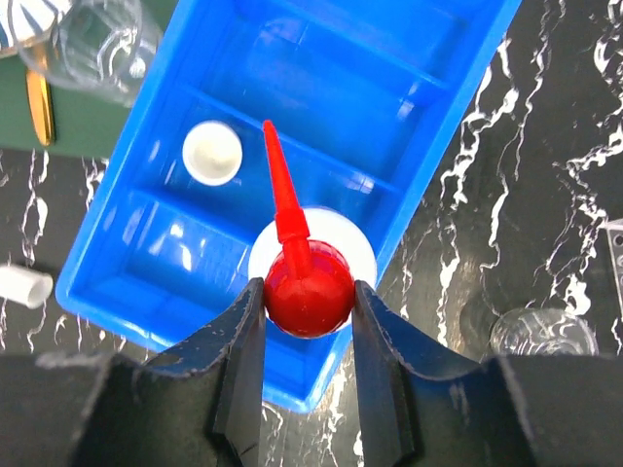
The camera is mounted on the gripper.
With axes x right, y down, z forward, give the vector in cm that goes from the camera to the small round lid. (-7.9, -6.6, 29.2)
Locate the white squeeze bottle in 3D relative to the camera. Output x, y, z in cm, where the axes are x right, y down, z forward. (-1.1, -1.6, 13.8)
